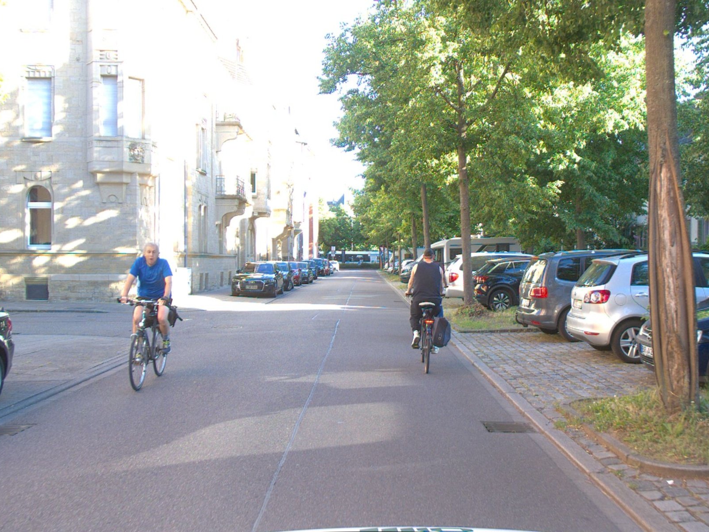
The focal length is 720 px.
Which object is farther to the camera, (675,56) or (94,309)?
(94,309)

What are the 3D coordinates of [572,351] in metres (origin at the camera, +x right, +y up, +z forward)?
(3.61, -1.34, 11.71)

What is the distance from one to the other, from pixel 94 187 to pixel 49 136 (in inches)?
91.4

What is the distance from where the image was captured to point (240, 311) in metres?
22.2

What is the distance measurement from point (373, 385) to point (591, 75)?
14.5 feet

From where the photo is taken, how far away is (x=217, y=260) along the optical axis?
36412 millimetres

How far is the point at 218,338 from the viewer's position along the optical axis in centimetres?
1435

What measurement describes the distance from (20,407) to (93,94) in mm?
18581

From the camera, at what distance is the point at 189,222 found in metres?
31.3

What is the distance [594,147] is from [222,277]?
65.4 ft

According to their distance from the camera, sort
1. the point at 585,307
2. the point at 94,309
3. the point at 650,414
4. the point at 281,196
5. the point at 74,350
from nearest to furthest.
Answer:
the point at 650,414 < the point at 585,307 < the point at 74,350 < the point at 94,309 < the point at 281,196

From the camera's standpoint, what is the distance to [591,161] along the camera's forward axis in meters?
24.3

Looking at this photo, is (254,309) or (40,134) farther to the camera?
(40,134)

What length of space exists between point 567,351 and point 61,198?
19.1 m

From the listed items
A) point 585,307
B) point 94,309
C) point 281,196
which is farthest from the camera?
point 281,196

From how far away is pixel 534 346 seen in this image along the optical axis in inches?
499

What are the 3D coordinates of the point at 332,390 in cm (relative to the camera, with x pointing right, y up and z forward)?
(-26, -142, 855)

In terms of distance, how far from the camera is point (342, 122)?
29.7 m

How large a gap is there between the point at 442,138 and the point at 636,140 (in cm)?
1125

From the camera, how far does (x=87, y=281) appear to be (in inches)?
975

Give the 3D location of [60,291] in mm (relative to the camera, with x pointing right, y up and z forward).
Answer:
(-10038, -848, 24766)

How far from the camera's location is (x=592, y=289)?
10915 millimetres

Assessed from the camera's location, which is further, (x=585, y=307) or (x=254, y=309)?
(x=254, y=309)
